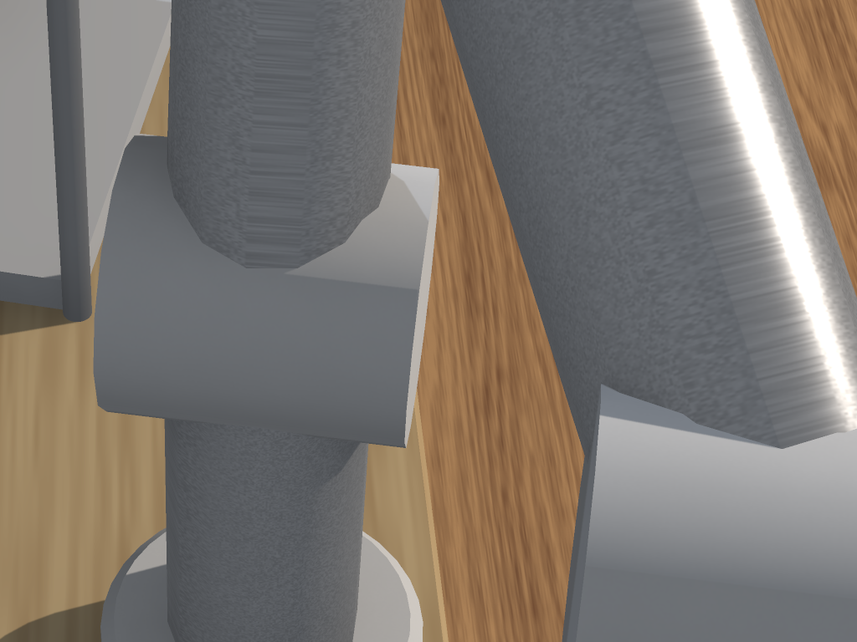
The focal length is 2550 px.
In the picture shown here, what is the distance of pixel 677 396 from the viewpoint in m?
0.446

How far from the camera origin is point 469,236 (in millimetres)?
1933

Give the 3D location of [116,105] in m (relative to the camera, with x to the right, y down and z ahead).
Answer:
(-0.117, -0.081, 0.955)

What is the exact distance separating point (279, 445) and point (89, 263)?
23.2 cm

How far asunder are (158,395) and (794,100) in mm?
1486

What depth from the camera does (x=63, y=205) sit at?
855 mm

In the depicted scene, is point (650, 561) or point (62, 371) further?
point (62, 371)

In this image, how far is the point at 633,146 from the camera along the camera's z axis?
17.84 inches

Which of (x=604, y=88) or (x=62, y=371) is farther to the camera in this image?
(x=62, y=371)

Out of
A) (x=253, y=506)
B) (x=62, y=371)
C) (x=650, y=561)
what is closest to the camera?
(x=650, y=561)

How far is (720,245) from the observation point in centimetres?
44.8

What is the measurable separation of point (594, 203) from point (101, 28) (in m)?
0.562

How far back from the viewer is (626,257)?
452 mm

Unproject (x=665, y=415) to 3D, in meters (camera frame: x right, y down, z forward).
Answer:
(0.041, 0.016, 0.445)

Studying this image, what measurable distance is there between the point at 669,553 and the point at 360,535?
30.4cm

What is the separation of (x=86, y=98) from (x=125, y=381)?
333 millimetres

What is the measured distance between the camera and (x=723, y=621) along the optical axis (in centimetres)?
42.8

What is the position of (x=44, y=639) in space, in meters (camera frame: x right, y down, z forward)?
(-0.119, 0.099, 0.793)

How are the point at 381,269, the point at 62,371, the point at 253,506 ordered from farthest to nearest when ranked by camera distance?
the point at 62,371, the point at 253,506, the point at 381,269

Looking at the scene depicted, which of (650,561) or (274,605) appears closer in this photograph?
(650,561)

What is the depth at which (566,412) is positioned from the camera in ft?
5.935

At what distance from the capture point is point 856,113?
2067mm

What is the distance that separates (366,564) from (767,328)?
348 mm
